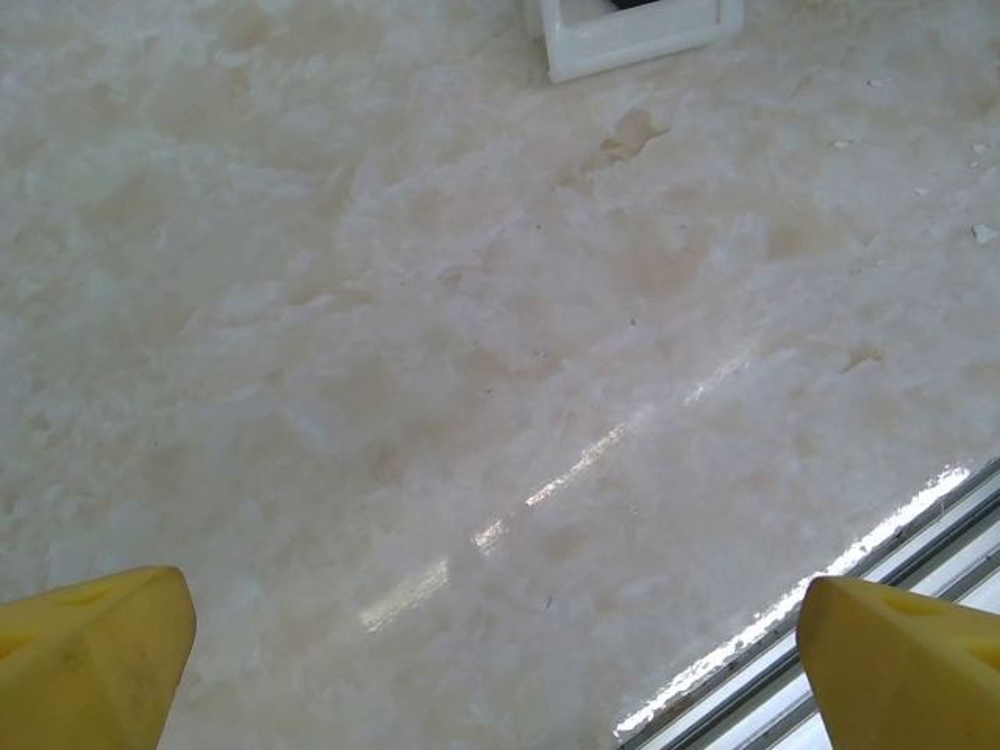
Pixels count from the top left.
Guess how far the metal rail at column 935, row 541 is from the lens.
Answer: ~326 millimetres
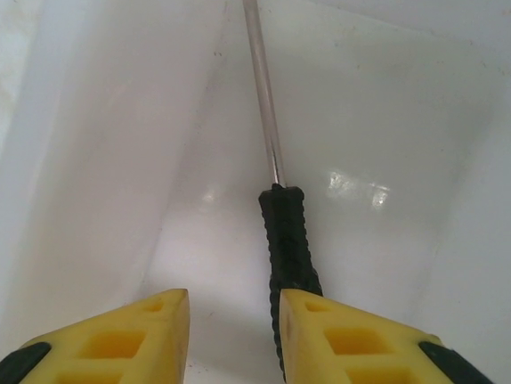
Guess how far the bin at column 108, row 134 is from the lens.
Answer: ~141 millimetres
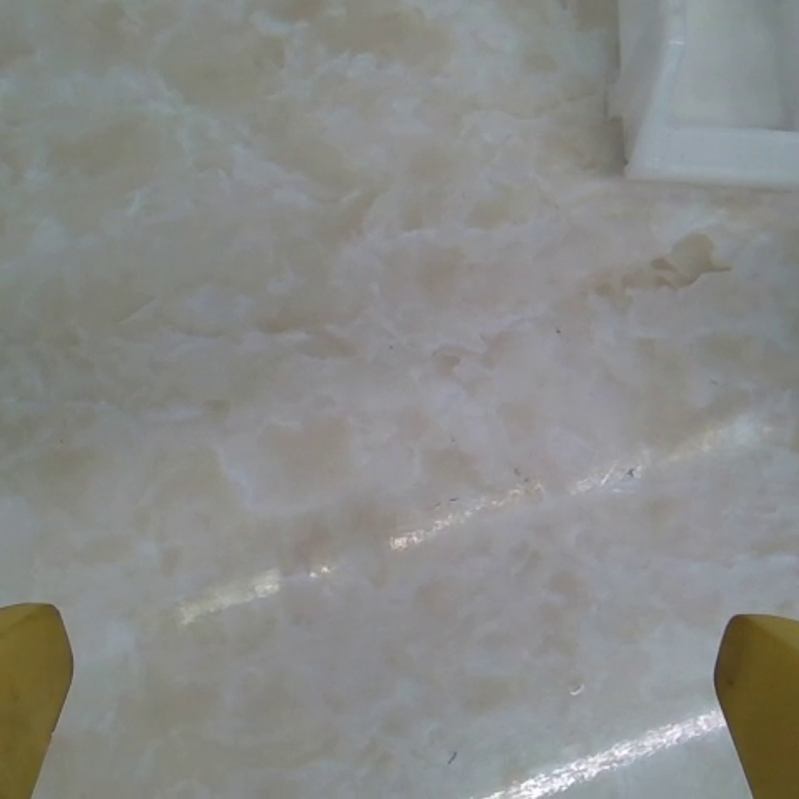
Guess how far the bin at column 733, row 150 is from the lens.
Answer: ~337 millimetres
